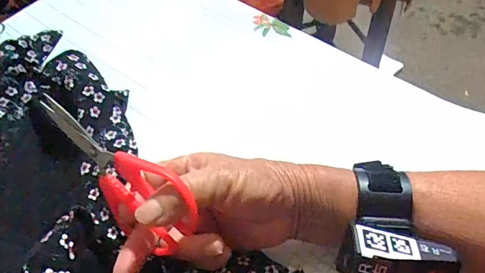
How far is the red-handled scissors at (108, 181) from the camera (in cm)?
27.4
